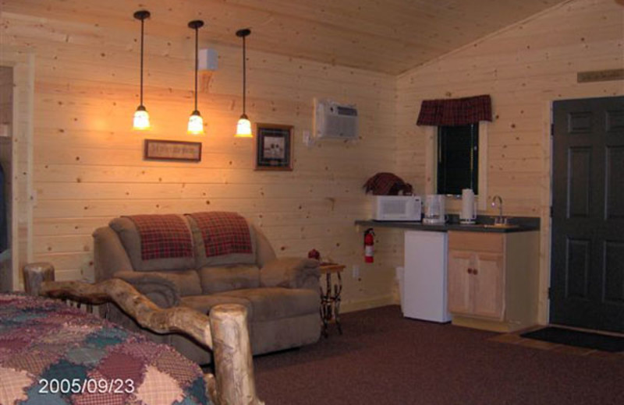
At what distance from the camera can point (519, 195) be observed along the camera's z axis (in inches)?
256

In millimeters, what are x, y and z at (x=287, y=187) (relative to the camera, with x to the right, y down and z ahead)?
(-219, -136, 6445)

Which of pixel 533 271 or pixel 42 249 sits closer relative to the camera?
pixel 42 249

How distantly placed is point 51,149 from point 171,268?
1.16 m

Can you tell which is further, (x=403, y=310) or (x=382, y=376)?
(x=403, y=310)

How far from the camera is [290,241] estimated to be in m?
6.47

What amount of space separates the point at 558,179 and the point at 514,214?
515 millimetres

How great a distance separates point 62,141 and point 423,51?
3.54m

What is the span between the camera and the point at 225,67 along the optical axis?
235 inches

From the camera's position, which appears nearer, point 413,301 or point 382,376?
point 382,376

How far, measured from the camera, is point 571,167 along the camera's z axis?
6.19m

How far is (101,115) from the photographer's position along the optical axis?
17.1 ft

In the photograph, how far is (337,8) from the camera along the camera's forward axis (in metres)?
5.60

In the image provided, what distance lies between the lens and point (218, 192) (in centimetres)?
594

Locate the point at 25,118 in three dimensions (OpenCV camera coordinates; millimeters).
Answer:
(-1921, -562, 4840)

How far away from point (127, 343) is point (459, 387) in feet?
9.41

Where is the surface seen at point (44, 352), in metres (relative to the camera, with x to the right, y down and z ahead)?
(-0.69, 0.39, 1.87)

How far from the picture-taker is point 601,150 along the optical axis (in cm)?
602

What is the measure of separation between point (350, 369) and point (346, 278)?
2191 mm

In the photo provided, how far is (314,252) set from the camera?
613 centimetres

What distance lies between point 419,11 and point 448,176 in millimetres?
1802
